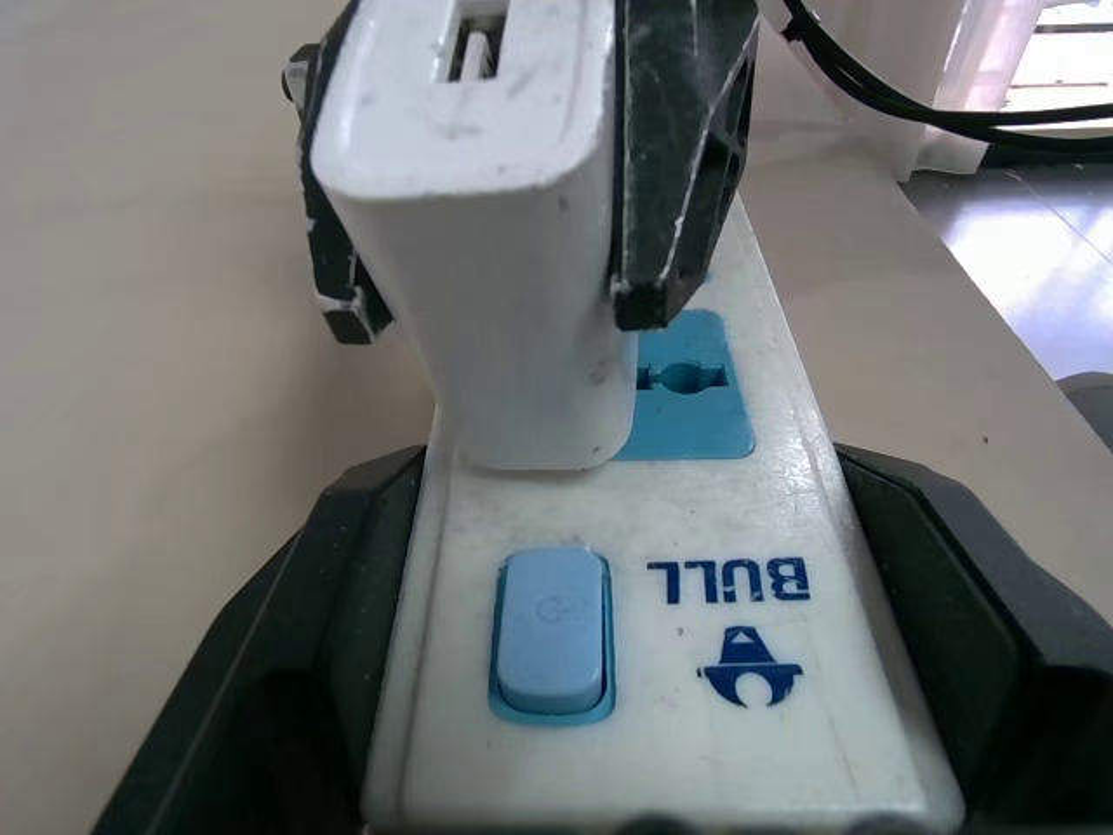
Trimming the image upward from its lower edge, which of the small white rounded charger block @ x=461, y=157 or the blue switch is the first to be trimmed off?
the blue switch
Viewed upside down, would the blue switch look higher in the photo than the small white rounded charger block @ x=461, y=157?
yes
